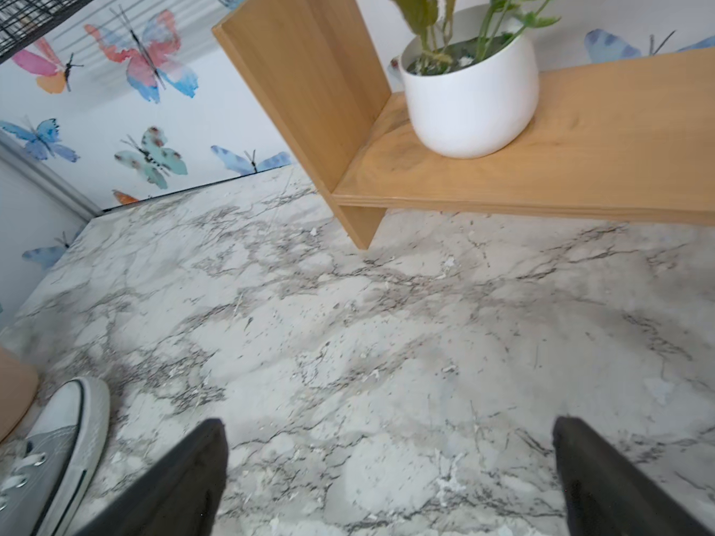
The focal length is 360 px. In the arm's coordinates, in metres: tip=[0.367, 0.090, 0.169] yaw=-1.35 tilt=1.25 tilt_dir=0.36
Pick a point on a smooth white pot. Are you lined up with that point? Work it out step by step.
Smooth white pot: pixel (471, 97)
Where the gripper would land if lowered straight down: (489, 533)
Error right in the image ≈ 0.050 m, after correcting for the viewing angle (in raw pixels, the point is left of the landing spot)
Error up in the image ≈ 0.198 m
Image right, in the arm's axes = (cos(yaw), sin(yaw)) = (cos(-1.35), sin(-1.35)) = (0.219, -0.976)
Image up, in the arm's axes = (-sin(yaw), cos(yaw)) = (0.976, 0.219)
Move = error right × image right + error up × image up = 0.050 × (0.219, -0.976) + 0.198 × (0.976, 0.219) = (0.204, -0.005) m
New position = tip + move = (0.367, 0.090) + (0.204, -0.005) = (0.571, 0.085) m
Length of the move = √(0.204² + (-0.005)²) = 0.204 m
Lined up (within 0.02 m)? 0.204 ≥ 0.02, so no
